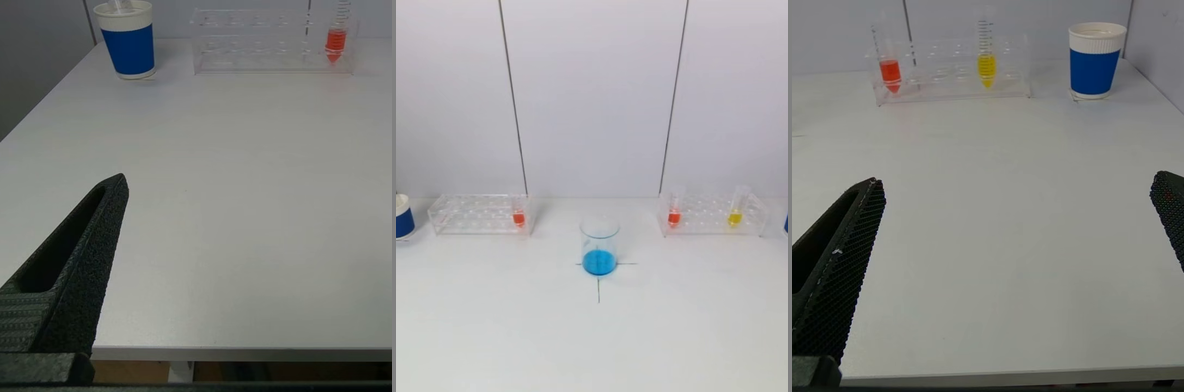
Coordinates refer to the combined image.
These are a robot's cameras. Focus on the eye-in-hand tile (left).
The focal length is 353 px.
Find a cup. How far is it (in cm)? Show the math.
Position in the image: (129, 41)
Opposite edges: (104, 40), (153, 38)
Span in the image = √((153 − 104)² + (40 − 38)²) = 49 px
Real span ≈ 6.8 cm
Depth = focal length × real span / span in the image = 353 × 6.8 / 49 = 49.0 cm
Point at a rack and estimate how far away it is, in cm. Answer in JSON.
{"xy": [272, 41], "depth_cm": 51.4}
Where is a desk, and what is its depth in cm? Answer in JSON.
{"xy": [244, 179], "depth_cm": 33.4}
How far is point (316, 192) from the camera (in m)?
0.318
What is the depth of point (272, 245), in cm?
27.2
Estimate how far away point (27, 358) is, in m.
0.060
